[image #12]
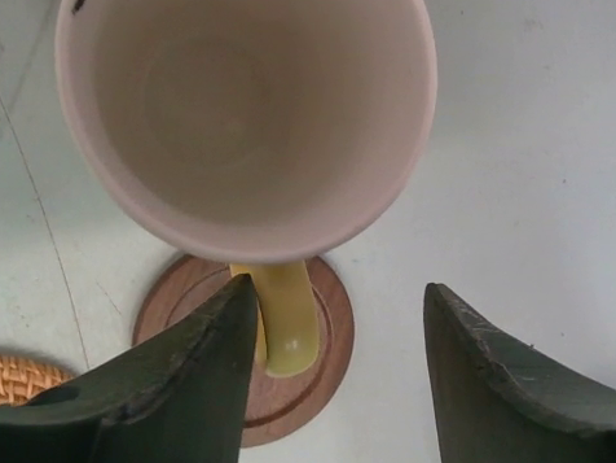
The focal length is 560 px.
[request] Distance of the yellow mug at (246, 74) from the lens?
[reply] Depth: 20.1cm.
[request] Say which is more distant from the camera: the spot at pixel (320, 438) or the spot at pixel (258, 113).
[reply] I think the spot at pixel (320, 438).
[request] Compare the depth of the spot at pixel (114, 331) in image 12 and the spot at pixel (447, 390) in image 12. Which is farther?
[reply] The spot at pixel (114, 331) in image 12 is further.
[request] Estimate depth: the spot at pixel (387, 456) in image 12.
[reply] Depth: 26.3cm.
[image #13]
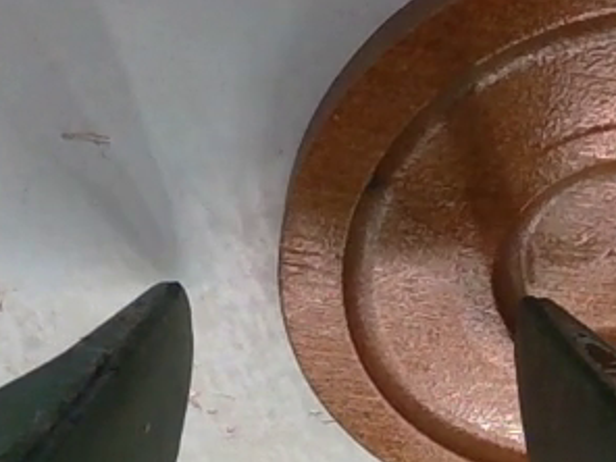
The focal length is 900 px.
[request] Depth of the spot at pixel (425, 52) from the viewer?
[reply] I'd estimate 12.5cm.
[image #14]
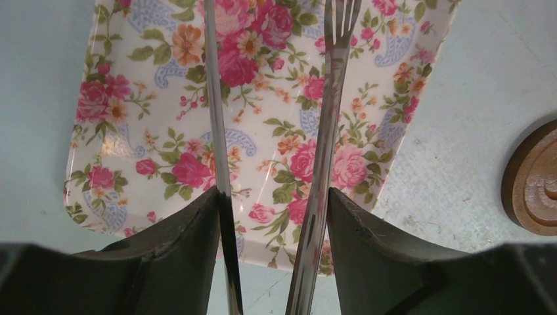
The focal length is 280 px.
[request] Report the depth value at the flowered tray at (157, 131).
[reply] It's roughly 19.3cm from the lens.
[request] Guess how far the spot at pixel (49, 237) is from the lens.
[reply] The spot at pixel (49, 237) sits about 20.4cm away.
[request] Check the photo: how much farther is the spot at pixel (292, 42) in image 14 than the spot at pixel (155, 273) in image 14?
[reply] Roughly 12.5cm farther from the camera.
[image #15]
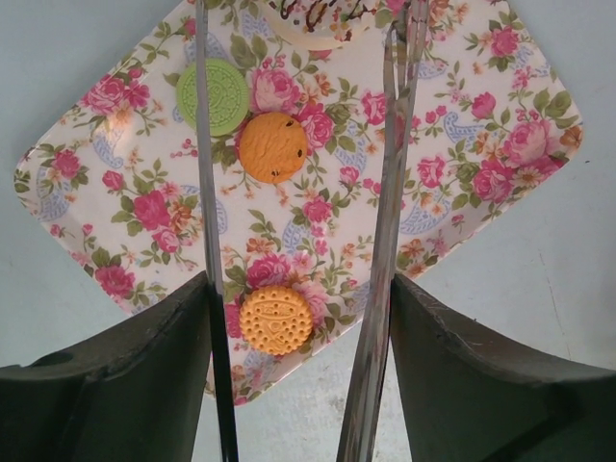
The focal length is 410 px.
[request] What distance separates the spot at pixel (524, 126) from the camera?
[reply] 25.5cm, roughly.
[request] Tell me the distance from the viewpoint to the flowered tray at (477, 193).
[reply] Approximately 26.5cm.
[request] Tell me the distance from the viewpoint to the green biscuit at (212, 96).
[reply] 24.6cm or so.
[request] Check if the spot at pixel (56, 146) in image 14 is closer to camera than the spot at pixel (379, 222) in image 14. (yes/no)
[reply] no
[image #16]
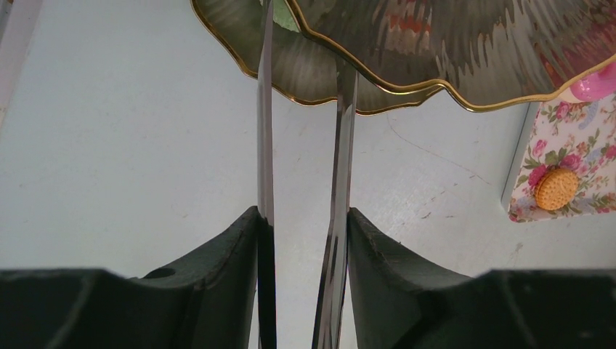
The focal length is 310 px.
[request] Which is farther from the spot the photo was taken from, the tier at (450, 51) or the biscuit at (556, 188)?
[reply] the biscuit
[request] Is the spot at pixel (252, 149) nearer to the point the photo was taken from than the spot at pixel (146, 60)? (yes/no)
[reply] no
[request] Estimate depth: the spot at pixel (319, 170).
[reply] About 27.7cm from the camera.
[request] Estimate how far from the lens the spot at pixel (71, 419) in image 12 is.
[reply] Close to 6.3cm.
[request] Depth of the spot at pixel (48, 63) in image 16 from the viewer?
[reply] About 20.3cm.
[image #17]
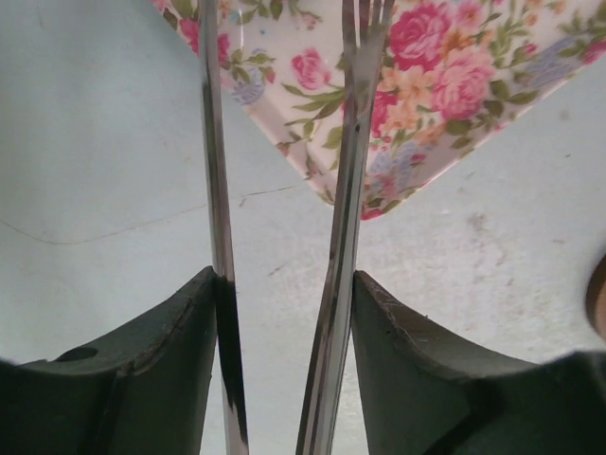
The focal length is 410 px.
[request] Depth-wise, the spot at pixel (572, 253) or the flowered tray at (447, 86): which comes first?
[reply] The flowered tray at (447, 86) is nearer the lens.
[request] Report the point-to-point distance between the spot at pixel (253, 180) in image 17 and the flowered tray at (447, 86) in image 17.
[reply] 11.1cm or so.
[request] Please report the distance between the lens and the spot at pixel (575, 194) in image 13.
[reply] Depth: 13.8cm.
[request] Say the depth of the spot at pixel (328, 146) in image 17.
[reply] It's roughly 21.4cm from the lens.
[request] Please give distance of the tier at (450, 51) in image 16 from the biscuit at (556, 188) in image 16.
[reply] Best guess: 30.9cm.
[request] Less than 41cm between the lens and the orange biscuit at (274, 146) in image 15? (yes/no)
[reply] yes
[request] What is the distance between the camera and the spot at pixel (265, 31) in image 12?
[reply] Maybe 17.7cm.
